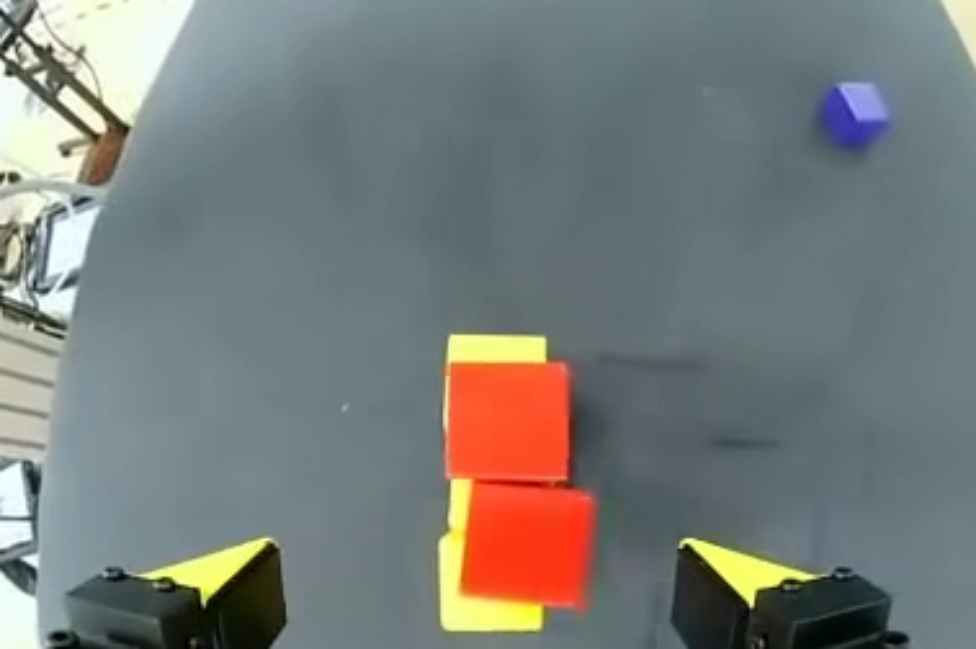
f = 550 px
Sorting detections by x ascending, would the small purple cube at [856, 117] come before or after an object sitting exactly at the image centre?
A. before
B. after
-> B. after
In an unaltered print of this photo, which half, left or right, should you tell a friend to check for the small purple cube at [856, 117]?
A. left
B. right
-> B. right
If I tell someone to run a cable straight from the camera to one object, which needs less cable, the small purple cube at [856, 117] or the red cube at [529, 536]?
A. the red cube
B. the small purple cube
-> A. the red cube
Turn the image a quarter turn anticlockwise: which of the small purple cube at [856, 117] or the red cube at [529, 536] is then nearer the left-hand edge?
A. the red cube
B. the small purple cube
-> B. the small purple cube
